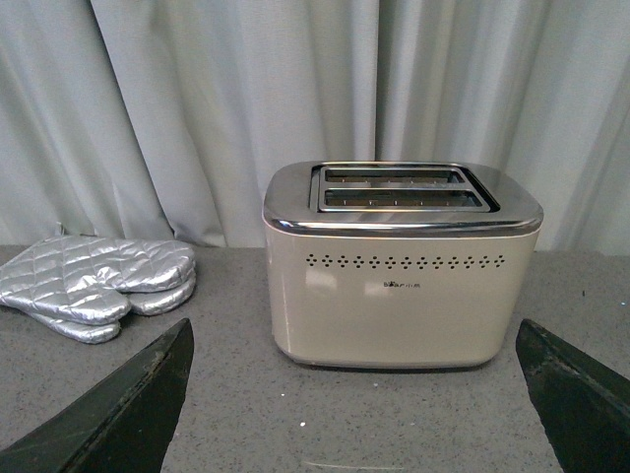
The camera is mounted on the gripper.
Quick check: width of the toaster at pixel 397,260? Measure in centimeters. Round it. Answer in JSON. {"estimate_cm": 23}
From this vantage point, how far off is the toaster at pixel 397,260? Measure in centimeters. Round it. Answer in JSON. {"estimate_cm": 33}
